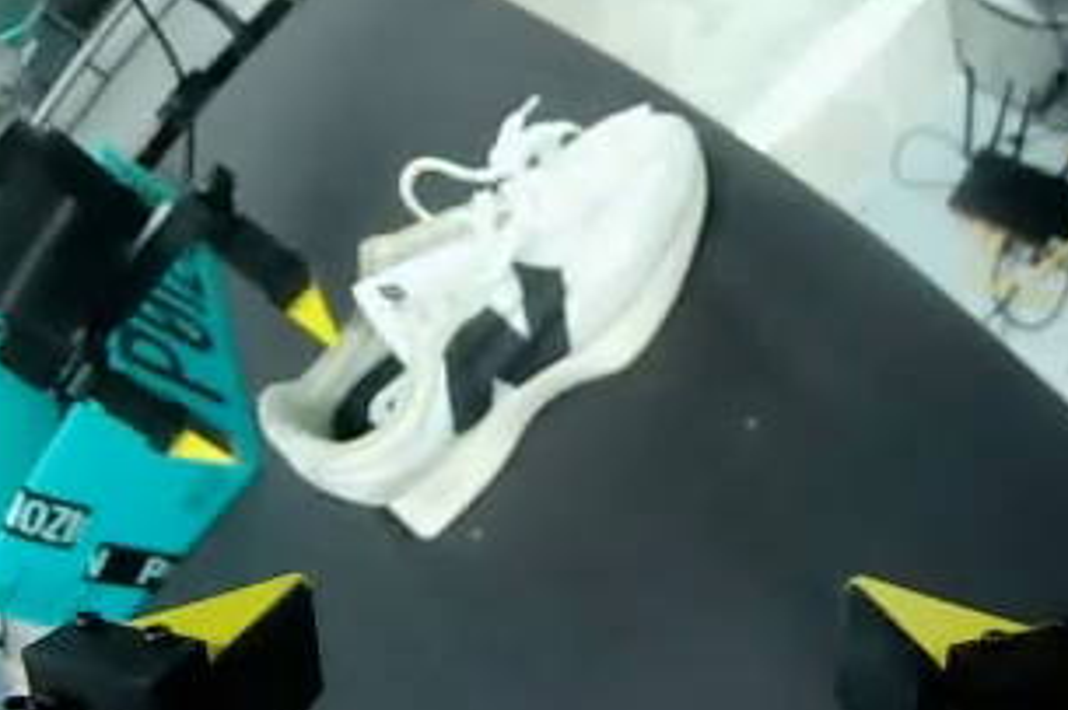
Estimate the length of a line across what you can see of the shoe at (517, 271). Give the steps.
Physical size ≈ 25.4 cm
Edge pixels: (370, 504), (616, 117)
Size in pixels = √((616 - 370)² + (504 - 117)²) = 459 px
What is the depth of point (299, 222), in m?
0.647
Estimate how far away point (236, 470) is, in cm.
51.0
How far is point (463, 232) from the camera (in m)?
0.361
